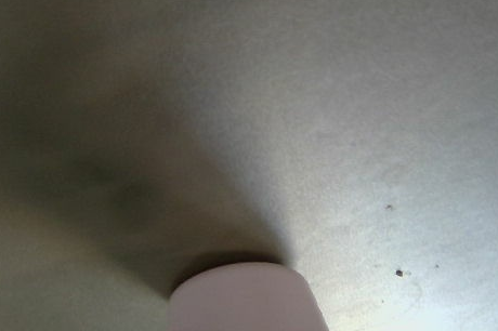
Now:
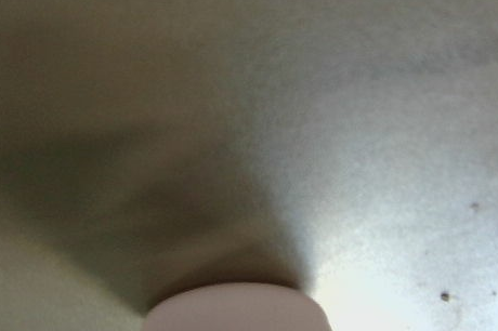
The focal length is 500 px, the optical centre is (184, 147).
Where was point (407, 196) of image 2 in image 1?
[340, 206]
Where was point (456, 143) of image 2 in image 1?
[358, 171]
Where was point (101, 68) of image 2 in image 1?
[134, 160]
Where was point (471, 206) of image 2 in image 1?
[387, 207]
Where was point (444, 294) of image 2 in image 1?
[398, 271]
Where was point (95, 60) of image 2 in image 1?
[131, 156]
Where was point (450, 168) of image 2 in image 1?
[362, 185]
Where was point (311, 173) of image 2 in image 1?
[271, 200]
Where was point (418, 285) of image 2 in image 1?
[375, 266]
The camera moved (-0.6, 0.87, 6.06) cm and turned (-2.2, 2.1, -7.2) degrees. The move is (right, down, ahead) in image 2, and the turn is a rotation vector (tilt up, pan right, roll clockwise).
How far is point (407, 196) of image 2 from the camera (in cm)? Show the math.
Same point in image 1: (340, 206)
Lens distortion: small
Without the rotation = (340, 206) rotated by (2.2, -2.1, 7.2) degrees = (312, 204)
Shift in x = 312 − 407 = -95 px
Pixels from centre = 312 − 184 = 128 px
Depth = (focal length × move right − pixels from centre × move ahead) / shift = (500 × (-0.6) − 128 × 6.06) / (-95) = (-300 − 775.68) / (-95) = -1075.68 / (-95) = 11.3 cm
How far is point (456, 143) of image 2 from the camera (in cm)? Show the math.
Same point in image 1: (358, 171)
Lens distortion: small
Without the rotation = (358, 171) rotated by (2.2, -2.1, 7.2) degrees = (334, 172)
Shift in x = 334 − 456 = -122 px
Pixels from centre = 334 − 184 = 150 px
Depth = (focal length × move right − pixels from centre × move ahead) / shift = (500 × (-0.6) − 150 × 6.06) / (-122) = (-300 − 909) / (-122) = -1209 / (-122) = 9.9 cm
